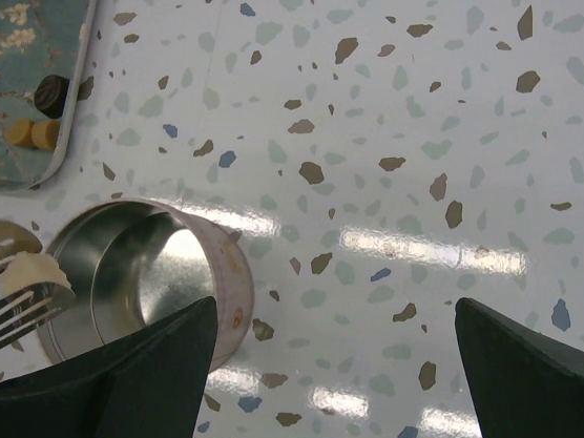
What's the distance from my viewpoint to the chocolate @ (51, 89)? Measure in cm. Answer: 34 cm.
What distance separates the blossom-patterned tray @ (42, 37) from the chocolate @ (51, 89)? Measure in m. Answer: 0.06 m.
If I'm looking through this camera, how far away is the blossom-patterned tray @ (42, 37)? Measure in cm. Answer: 36 cm.
